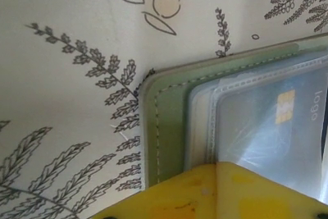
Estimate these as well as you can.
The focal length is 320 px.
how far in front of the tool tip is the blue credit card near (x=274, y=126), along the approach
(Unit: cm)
About 1.8 centimetres, forward only.
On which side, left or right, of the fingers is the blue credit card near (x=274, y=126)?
Going by the photo, right.
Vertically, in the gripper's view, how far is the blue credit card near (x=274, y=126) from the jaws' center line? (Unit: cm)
That's 0.6 centimetres up, gripper frame.
